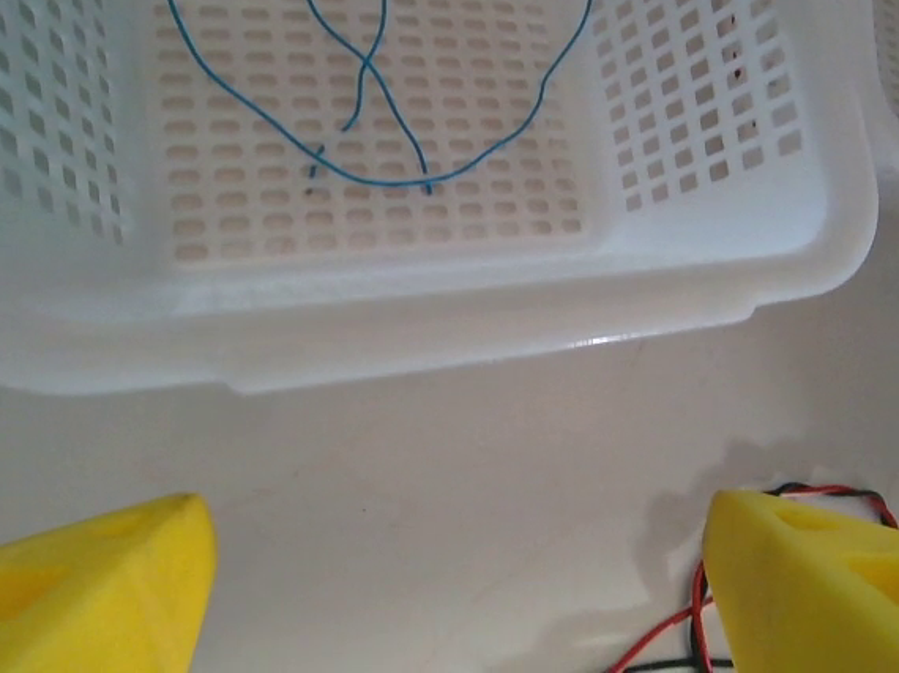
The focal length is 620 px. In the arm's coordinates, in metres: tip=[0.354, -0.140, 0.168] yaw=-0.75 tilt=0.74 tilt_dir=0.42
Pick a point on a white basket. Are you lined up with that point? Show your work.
White basket: pixel (141, 240)
Going straight down, the gripper lands at: (323, 471)
Offset right in the image ≈ -0.067 m
Offset up in the image ≈ 0.079 m
Image right, in the arm's axes = (cos(yaw), sin(yaw)) = (cos(-0.75), sin(-0.75)) = (0.732, -0.682)
Image up, in the arm's axes = (-sin(yaw), cos(yaw)) = (0.682, 0.732)
Move = offset right × image right + offset up × image up = -0.067 × (0.732, -0.682) + 0.079 × (0.682, 0.732) = (0.005, 0.104) m
New position = tip + move = (0.354, -0.140) + (0.005, 0.104) = (0.359, -0.036) m
Distance to move = √(0.005² + 0.104²) = 0.104 m
Lined up (within 0.02 m)? 0.104 ≥ 0.02, so no
